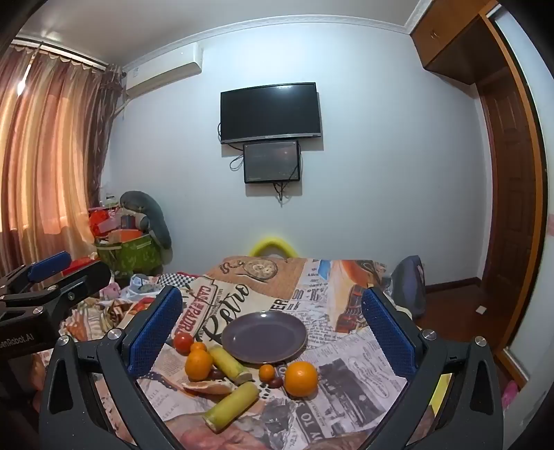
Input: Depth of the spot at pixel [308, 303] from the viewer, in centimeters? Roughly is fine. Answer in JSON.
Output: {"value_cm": 61}
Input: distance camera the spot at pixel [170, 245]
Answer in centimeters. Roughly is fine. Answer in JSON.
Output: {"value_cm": 168}
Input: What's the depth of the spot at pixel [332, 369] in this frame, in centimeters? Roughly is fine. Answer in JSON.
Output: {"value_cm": 34}
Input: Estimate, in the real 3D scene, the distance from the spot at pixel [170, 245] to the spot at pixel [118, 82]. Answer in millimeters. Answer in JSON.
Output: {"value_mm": 1915}
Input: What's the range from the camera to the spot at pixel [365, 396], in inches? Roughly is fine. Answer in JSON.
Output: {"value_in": 10}
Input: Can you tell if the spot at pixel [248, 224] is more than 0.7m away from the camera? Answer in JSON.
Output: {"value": true}
